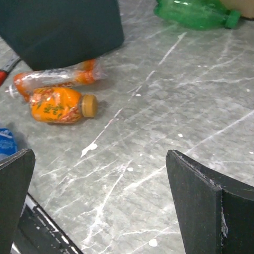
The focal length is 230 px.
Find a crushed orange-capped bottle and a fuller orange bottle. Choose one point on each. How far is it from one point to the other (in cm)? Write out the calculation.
Crushed orange-capped bottle: pixel (55, 76), depth ~ 42.6 cm
Fuller orange bottle: pixel (57, 104), depth ~ 40.3 cm
Gap in the image plane ~ 5.4 cm
Depth gap = 42.6 - 40.3 = 2.3 cm
Distance = sqrt(gap in the image plane**2 + depth gap**2) = sqrt(5.4**2 + 2.3**2) = 5.9 cm
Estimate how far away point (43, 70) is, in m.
0.439
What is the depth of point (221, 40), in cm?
42.9
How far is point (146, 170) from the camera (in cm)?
34.8
